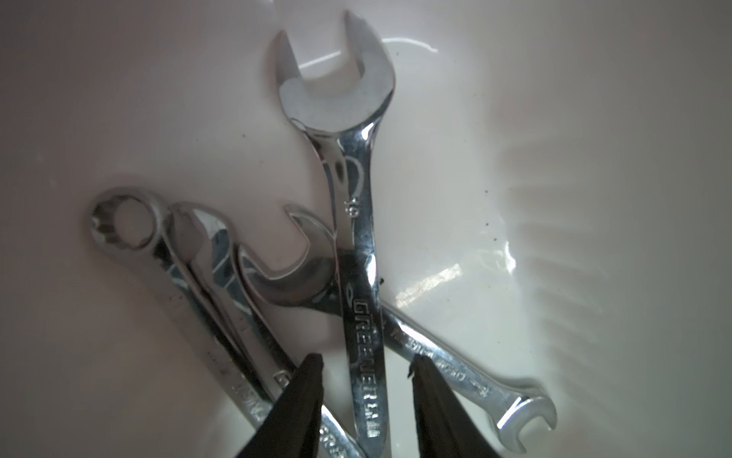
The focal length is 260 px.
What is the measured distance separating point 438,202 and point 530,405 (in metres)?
0.116

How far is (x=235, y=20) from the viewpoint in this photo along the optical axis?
81 millimetres

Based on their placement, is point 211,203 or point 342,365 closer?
point 211,203

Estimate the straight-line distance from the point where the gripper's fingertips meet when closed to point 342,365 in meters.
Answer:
0.022

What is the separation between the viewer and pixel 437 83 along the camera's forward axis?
0.093 meters

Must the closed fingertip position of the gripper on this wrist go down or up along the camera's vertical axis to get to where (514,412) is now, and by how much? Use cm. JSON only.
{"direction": "down", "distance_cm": 4.1}

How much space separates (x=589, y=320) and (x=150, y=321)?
0.560ft

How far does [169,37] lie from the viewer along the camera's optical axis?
0.262 feet

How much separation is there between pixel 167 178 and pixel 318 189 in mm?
51

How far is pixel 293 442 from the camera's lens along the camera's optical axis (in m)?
0.063

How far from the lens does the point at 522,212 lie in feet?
0.348

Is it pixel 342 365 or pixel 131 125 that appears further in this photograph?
pixel 342 365

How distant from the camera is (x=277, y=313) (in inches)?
4.08

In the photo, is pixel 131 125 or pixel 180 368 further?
pixel 180 368

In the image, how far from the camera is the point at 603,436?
0.381 feet

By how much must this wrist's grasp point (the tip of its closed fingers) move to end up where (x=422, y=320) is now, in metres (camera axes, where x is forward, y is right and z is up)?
(0.021, 0.025, 0.010)

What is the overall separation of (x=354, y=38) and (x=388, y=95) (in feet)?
0.066

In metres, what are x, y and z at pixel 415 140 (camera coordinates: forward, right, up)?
(0.098, 0.019, 0.030)

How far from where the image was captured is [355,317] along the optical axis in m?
0.098

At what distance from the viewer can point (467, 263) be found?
113 mm

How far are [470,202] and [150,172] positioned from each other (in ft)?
0.389

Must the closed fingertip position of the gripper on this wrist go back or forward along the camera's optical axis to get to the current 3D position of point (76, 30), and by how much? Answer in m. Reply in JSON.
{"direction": "back", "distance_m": 0.018}

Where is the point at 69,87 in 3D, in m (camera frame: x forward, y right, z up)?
(0.079, -0.092, 0.040)

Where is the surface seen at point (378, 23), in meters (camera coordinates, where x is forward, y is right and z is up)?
(0.085, 0.004, 0.063)

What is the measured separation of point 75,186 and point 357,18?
0.107 m
